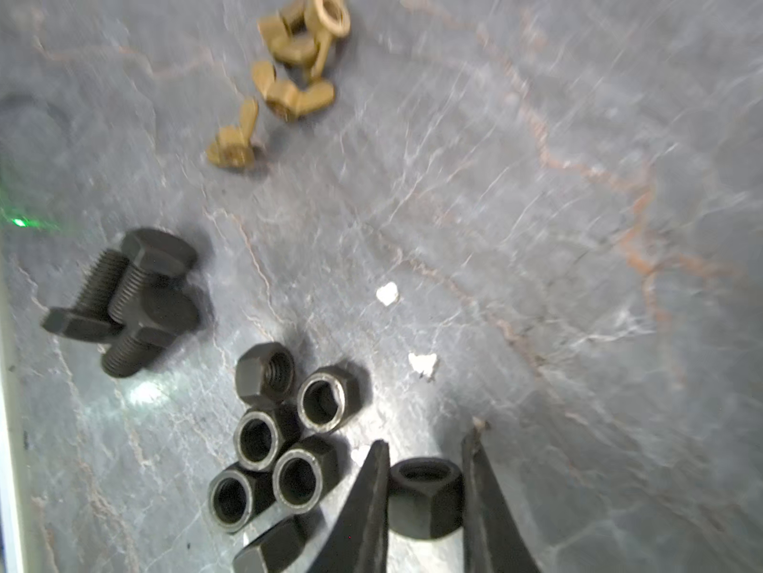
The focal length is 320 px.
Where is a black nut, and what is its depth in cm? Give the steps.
Position in the image: (274, 434)
Edge pixels: (234, 442), (299, 435)
Span in the image = √((299 − 234)² + (442 − 435)²) = 65 px
Real span ≈ 2.5 cm
Distance = focal length × real span / span in the image = 320 × 2.5 / 65 = 12.3 cm
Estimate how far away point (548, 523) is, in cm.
10.8
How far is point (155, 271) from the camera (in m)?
0.143
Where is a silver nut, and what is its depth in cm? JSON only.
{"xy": [328, 392], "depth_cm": 13.3}
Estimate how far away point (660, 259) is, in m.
0.113
